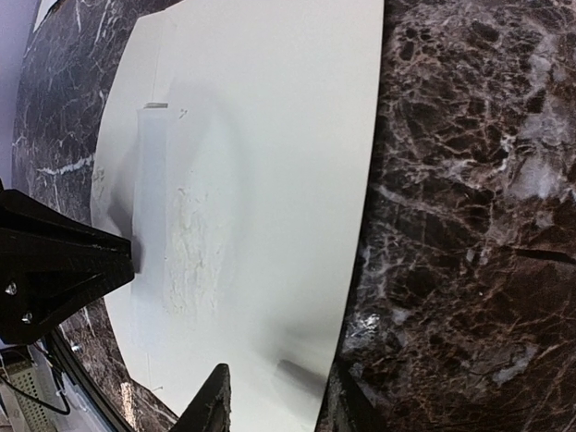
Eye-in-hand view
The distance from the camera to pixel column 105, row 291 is 13.9 cm.
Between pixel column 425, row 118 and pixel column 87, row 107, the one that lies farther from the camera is pixel column 87, row 107.
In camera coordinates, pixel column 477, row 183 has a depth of 6.9 cm.
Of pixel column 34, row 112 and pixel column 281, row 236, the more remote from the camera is pixel column 34, row 112.
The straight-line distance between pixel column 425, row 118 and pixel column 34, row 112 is 42.8 cm.
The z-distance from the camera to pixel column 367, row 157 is 8.3 cm.
